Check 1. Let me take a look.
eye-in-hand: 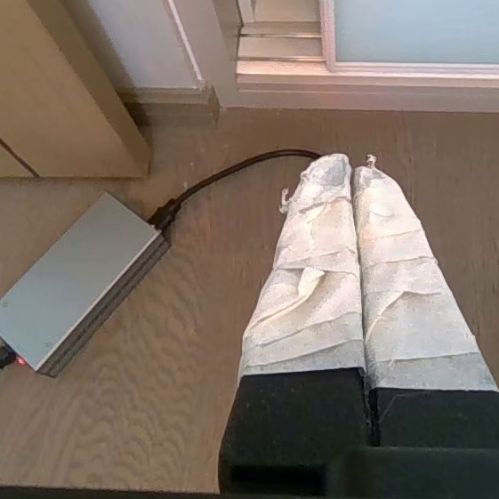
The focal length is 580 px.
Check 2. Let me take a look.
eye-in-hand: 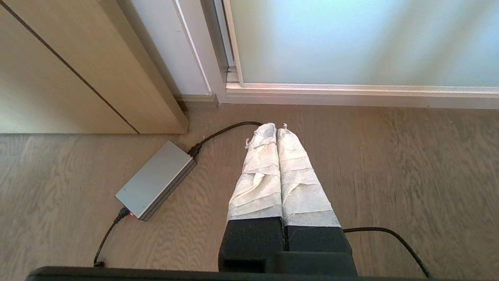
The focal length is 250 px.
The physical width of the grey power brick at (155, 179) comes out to 11.4 centimeters.
